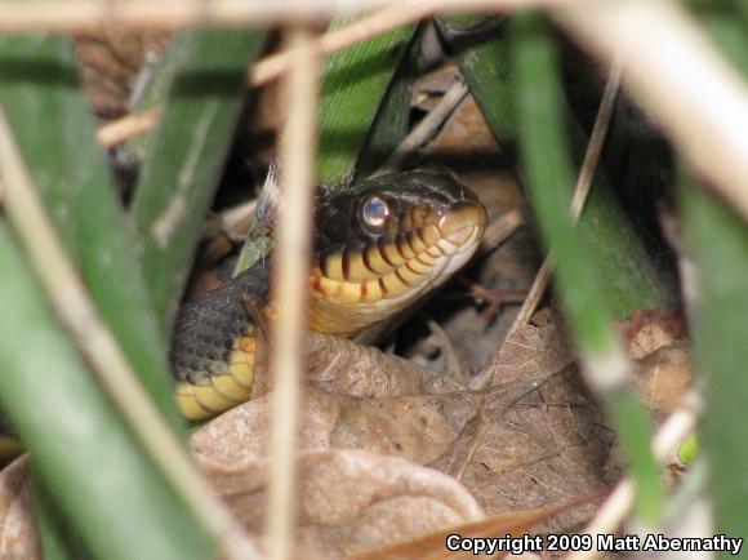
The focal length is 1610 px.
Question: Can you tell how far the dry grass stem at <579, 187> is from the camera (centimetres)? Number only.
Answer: 28.5

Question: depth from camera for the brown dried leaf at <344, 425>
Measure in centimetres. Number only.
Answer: 27.9

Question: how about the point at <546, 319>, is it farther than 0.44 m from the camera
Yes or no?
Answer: no

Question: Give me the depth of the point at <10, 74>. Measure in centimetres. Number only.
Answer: 20.1

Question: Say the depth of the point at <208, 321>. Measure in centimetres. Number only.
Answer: 33.5

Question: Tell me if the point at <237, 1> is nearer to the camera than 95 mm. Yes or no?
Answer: no

